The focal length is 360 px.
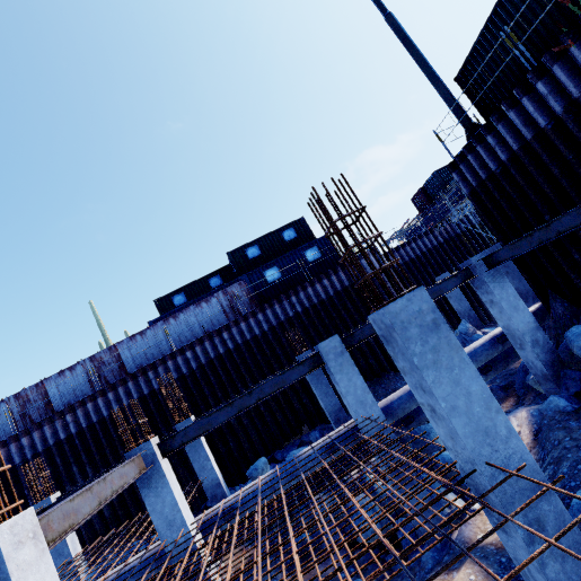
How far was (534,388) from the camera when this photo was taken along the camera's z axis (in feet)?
36.9

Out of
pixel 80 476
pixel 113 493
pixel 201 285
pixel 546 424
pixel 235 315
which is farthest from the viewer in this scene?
pixel 201 285

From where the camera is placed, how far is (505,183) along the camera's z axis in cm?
1069

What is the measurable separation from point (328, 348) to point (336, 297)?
34.8 feet

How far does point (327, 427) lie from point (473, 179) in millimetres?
12501

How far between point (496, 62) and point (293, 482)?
13870 millimetres

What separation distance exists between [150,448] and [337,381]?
455cm

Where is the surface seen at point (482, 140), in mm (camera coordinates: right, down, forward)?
(5849, -4589, 10842)

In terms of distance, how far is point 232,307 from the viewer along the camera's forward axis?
2135 centimetres

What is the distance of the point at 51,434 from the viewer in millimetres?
16849

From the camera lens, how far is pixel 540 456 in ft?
26.2

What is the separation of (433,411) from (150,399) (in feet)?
52.8

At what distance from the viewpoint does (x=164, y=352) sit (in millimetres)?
20427

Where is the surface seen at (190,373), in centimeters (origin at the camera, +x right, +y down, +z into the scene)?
(-498, 411, 1803)

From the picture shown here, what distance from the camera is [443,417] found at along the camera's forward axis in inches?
163

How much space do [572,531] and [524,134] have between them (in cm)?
942

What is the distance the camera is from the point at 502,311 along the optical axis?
32.4ft

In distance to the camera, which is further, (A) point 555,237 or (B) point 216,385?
(B) point 216,385

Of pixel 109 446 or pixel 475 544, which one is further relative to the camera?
pixel 109 446

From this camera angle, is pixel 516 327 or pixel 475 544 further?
pixel 516 327

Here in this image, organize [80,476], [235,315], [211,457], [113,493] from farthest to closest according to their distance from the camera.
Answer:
1. [235,315]
2. [80,476]
3. [211,457]
4. [113,493]

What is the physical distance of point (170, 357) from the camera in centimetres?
1816

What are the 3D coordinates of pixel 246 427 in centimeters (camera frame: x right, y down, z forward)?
(-213, 655, 1758)
